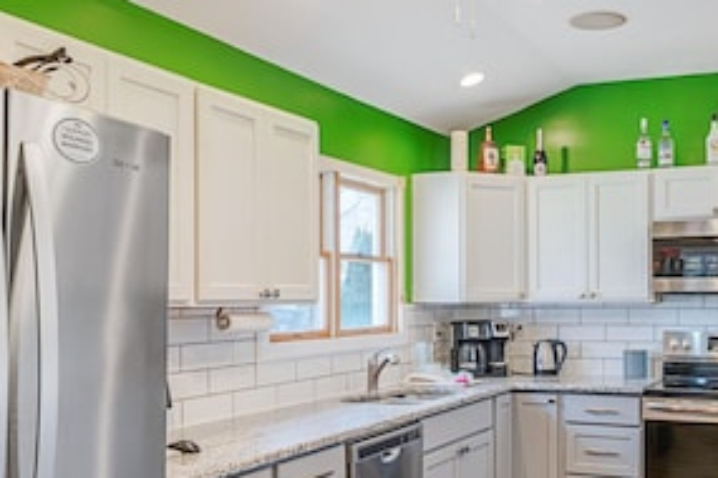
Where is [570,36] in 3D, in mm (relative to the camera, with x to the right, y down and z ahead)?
(1082, -1033, 4342)

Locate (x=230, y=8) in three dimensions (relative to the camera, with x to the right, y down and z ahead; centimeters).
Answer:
(-46, -87, 350)

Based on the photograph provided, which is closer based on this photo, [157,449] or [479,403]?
[157,449]

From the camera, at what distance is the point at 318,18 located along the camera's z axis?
3.75 m

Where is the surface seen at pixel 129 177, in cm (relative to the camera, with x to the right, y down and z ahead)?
(-46, -12, 194)

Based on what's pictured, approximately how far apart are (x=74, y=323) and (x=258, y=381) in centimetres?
206

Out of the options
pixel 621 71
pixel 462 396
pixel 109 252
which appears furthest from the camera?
pixel 621 71

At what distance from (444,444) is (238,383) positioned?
99cm

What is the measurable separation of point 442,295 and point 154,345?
313 centimetres

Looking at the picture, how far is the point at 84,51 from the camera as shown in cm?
270

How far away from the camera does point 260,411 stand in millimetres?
3799

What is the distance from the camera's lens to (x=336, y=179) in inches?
179

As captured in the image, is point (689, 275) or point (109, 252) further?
point (689, 275)

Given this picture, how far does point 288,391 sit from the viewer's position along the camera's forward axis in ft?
13.1

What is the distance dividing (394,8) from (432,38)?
41 centimetres

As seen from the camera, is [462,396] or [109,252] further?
[462,396]

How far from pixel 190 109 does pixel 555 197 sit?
2609 millimetres

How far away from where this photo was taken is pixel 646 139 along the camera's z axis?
4932 mm

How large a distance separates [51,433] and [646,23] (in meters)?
3.39

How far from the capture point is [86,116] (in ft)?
6.10

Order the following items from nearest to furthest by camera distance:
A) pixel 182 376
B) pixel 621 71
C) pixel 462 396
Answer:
1. pixel 182 376
2. pixel 462 396
3. pixel 621 71

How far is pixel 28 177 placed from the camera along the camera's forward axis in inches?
67.0

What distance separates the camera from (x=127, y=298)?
193 centimetres
